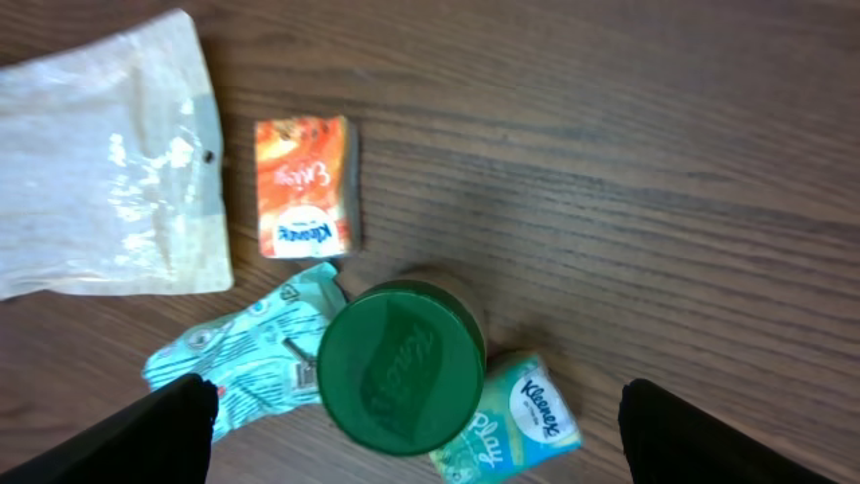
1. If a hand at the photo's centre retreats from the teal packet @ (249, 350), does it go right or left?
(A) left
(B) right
B
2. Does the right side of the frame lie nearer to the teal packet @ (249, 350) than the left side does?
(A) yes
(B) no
B
